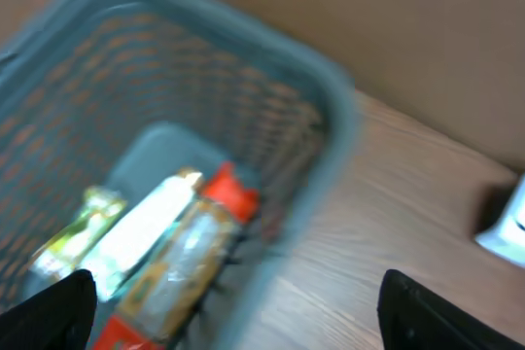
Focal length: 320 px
Operator: Where is the basket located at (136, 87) left-right relative to the gripper fingers, and how far?
Robot: Left: 13.0 cm.
Operator: After going 50 cm forward, am I still short of the basket?
Robot: No.
